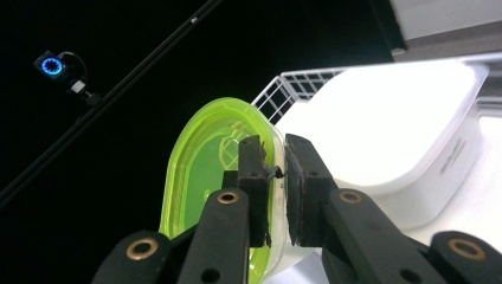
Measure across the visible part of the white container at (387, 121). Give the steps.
True size ≈ 13.2 cm
Edge pixels: (336, 75), (470, 166)
Apparent size = √((470 - 336)² + (166 - 75)²) = 162 px
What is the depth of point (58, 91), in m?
0.92
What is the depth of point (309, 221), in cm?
8.1
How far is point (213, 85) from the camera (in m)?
1.17
